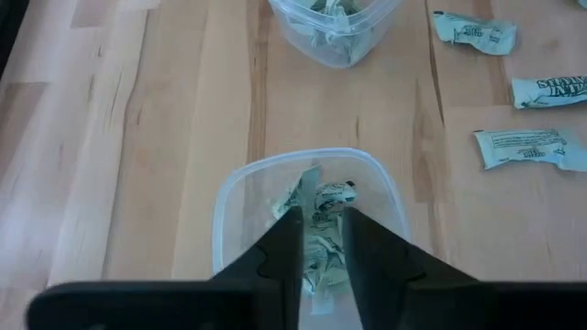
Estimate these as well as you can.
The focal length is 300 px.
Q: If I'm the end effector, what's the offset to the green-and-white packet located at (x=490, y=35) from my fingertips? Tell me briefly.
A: 11.9 centimetres right, 7.2 centimetres up and 11.9 centimetres forward to get there.
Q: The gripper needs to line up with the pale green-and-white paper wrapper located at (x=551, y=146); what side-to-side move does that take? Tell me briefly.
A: For the pale green-and-white paper wrapper located at (x=551, y=146): 13.8 centimetres right.
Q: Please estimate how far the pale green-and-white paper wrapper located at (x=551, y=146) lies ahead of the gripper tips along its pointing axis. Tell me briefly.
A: Around 6.9 centimetres to go.
